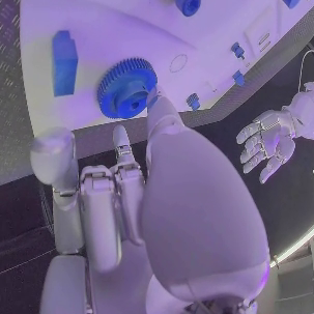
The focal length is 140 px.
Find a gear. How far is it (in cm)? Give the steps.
Pixel: (128, 88)
Opposite edges: (102, 113), (150, 65)
Size in pixels = √((150 − 102)² + (113 − 65)²) = 68 px
Actual size ≈ 5.7 cm
Distance = focal length × actual size ÷ size in pixels = 140 × 5.7 ÷ 68 = 11.7 cm
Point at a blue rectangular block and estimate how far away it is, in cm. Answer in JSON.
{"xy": [65, 60], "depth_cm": 5.3}
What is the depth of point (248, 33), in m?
0.14
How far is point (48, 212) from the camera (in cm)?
48.6
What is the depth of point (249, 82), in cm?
37.9
